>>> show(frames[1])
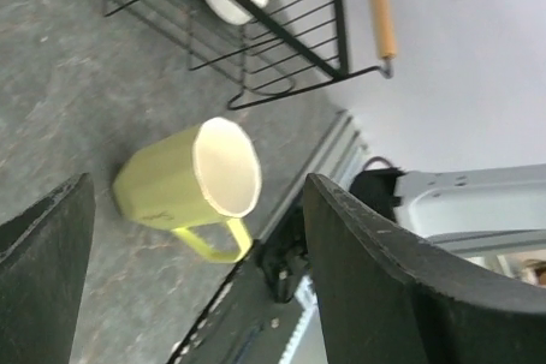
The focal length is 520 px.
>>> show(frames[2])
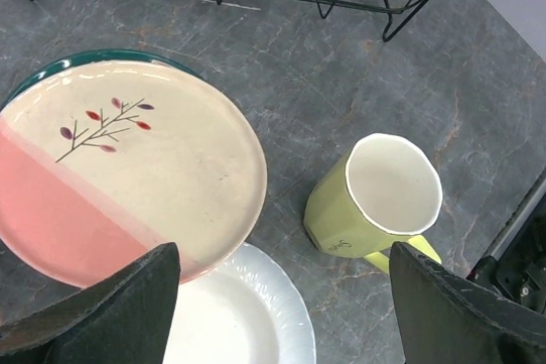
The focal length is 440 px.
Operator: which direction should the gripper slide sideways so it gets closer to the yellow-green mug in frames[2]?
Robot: Right.
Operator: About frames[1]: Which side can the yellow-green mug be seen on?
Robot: Left.
